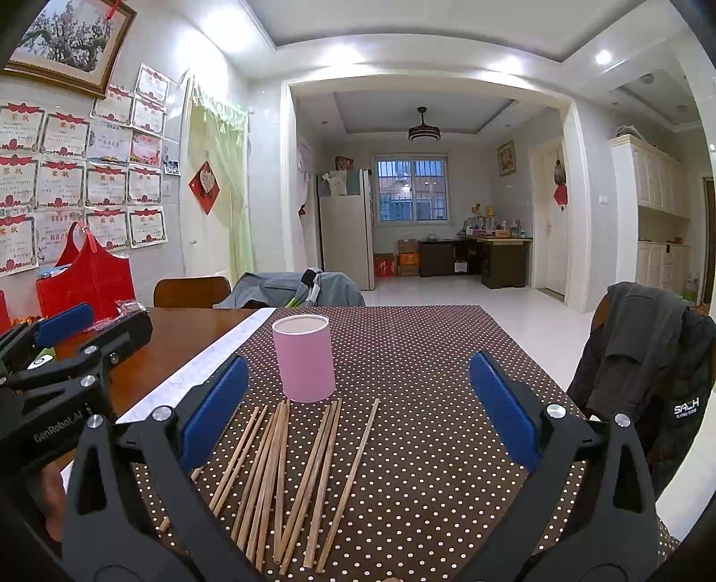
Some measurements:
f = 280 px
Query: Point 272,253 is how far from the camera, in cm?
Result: 237.1 cm
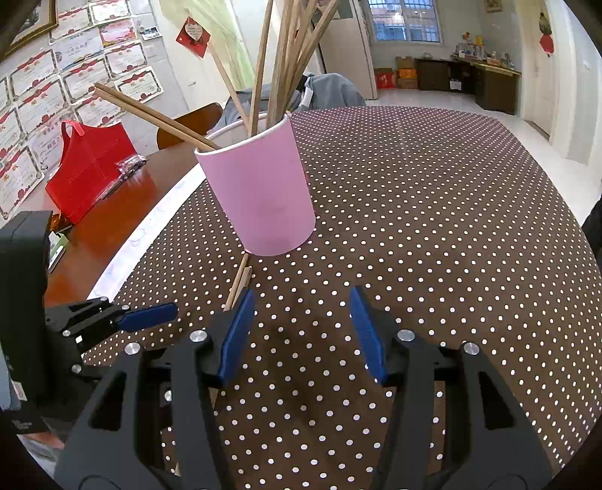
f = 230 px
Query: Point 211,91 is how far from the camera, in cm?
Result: 147.9 cm
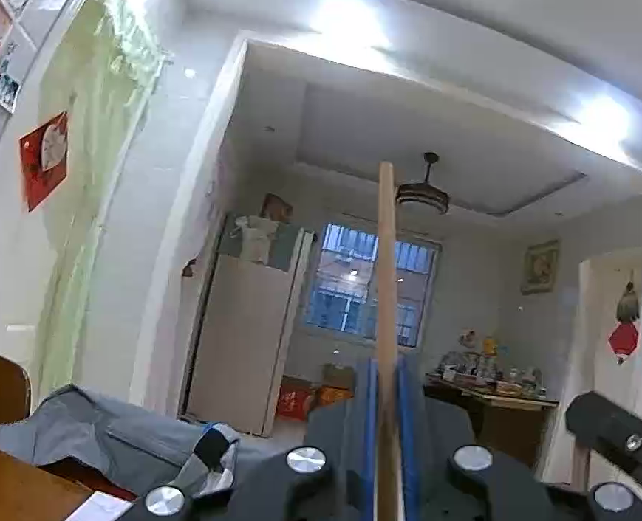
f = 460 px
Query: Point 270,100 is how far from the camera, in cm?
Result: 312.3 cm
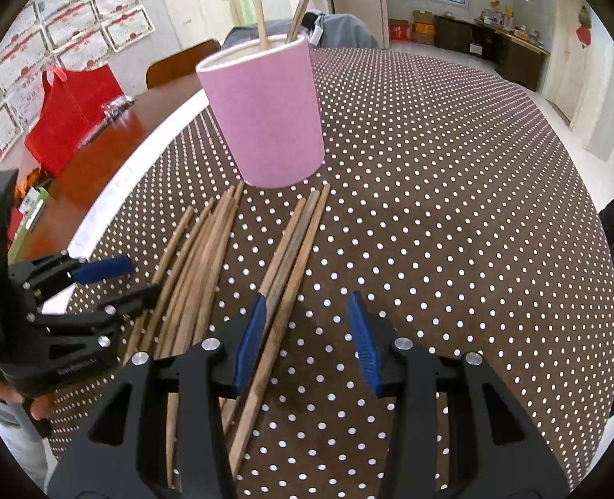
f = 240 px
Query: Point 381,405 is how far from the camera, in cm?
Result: 10.6 cm
